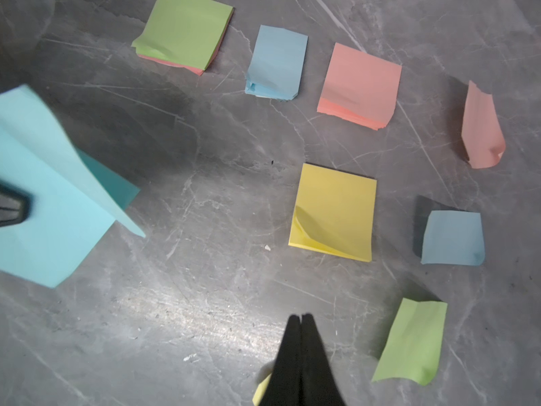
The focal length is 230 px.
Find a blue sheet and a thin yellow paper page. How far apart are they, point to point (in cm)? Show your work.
Blue sheet: at (274, 73), depth ≈ 22.6 cm
Thin yellow paper page: at (335, 200), depth ≈ 22.1 cm
Difference in the image plane ≈ 13.2 cm
Depth difference = 22.6 - 22.1 = 0.5 cm
Straight-line distance = √(difference in the image plane² + depth difference²) = √(13.2² + 0.5²) = 13.2 cm
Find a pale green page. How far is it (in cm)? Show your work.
Pixel: (409, 360)
Opposite edges: (404, 378), (415, 301)
Apparent size = √((415 - 404)² + (378 - 301)²) = 78 px
Real size ≈ 7.3 cm
Distance from the camera = focal length × real size / apparent size = 230 × 7.3 / 78 = 21.5 cm
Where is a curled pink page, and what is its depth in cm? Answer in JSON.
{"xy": [484, 140], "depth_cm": 24.5}
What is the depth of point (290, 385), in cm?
6.2
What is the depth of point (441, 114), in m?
0.25
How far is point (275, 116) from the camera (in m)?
0.23
